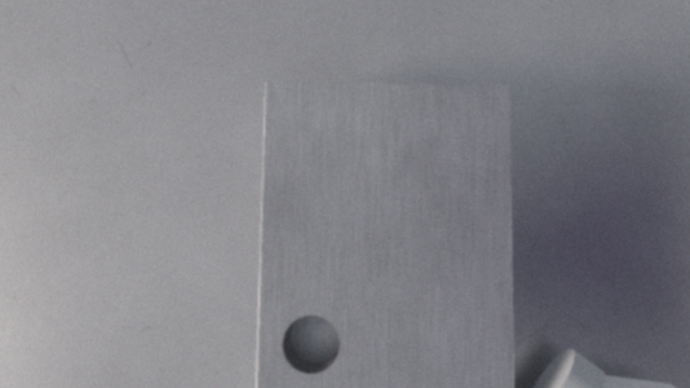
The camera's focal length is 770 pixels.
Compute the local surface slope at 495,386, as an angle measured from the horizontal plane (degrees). 0°.
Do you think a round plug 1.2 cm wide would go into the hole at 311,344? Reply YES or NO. YES.
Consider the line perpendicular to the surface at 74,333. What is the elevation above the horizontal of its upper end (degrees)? 90°.
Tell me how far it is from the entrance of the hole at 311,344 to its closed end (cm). 3.4 cm.
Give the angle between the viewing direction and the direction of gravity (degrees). 6°.
